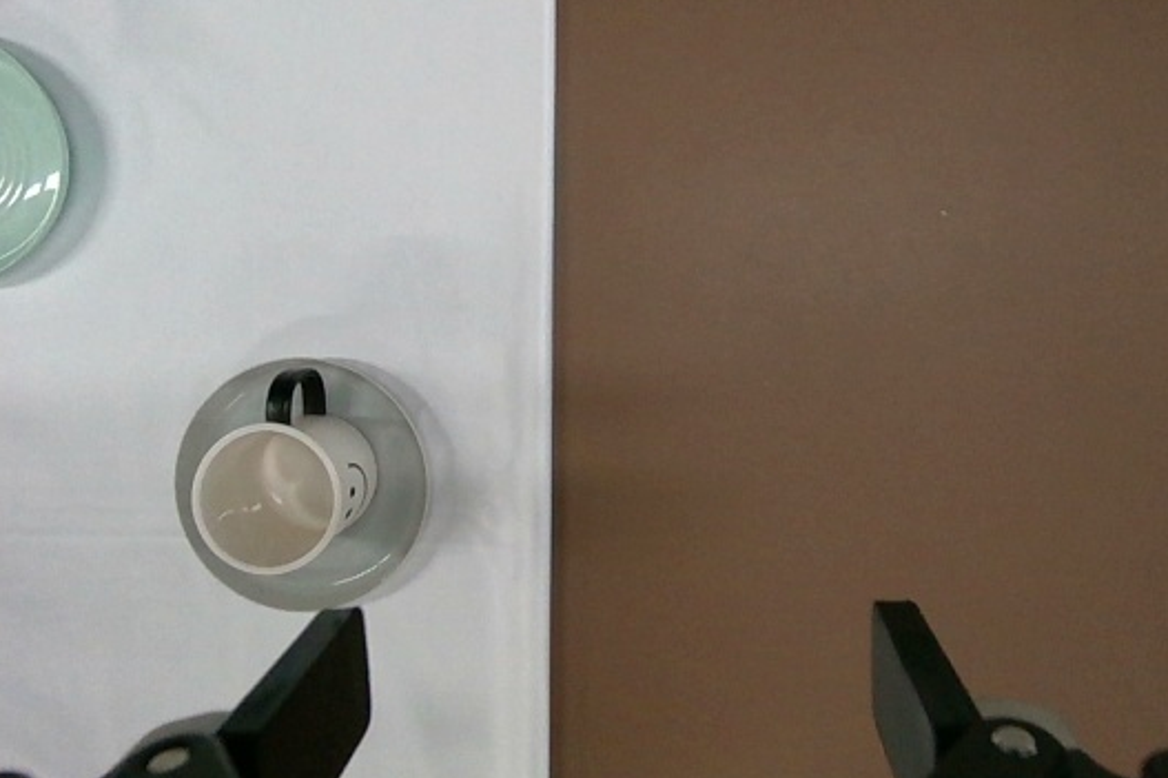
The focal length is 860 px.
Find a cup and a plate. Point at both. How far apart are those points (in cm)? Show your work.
Cup: pixel (280, 486), depth ≈ 61.2 cm
Plate: pixel (14, 136), depth ≈ 61.4 cm
Gap in the image plane ≈ 31.8 cm
Depth gap = 61.4 - 61.2 = 0.2 cm
Total distance = sqrt(gap in the image plane^2 + depth gap^2) = sqrt(31.8^2 + 0.2^2) = 31.8 cm
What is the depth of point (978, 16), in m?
0.62
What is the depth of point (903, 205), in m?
0.62
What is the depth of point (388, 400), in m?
0.62
